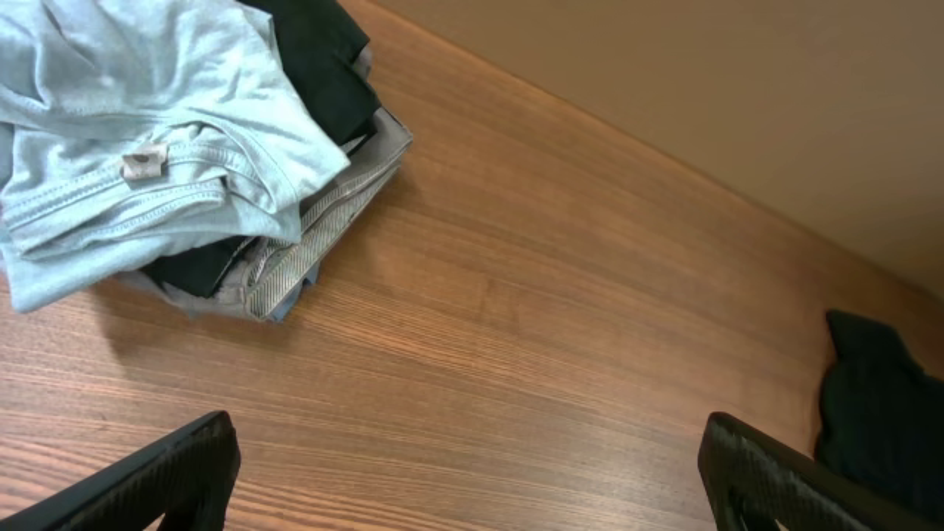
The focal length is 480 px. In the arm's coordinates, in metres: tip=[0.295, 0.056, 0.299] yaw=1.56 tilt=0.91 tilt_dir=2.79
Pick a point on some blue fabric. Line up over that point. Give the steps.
Blue fabric: at (136, 74)
Spot straight below the gripper: (302, 451)
Error right in the picture ≈ -0.129 m
Error up in the picture ≈ 0.190 m
Picture right, in the arm's axes = (cos(yaw), sin(yaw)) = (cos(1.56), sin(1.56)) = (0.011, 1.000)
Picture up, in the arm's axes = (-sin(yaw), cos(yaw)) = (-1.000, 0.011)
Move = error right × picture right + error up × picture up = -0.129 × (0.011, 1.000) + 0.190 × (-1.000, 0.011) = (-0.191, -0.127) m
Goal = tip + move = (0.295, 0.056) + (-0.191, -0.127) = (0.104, -0.071) m
Distance to move = √((-0.191)² + (-0.127)²) = 0.229 m
Already lined up (within 0.02 m)? 0.229 ≥ 0.02, so no
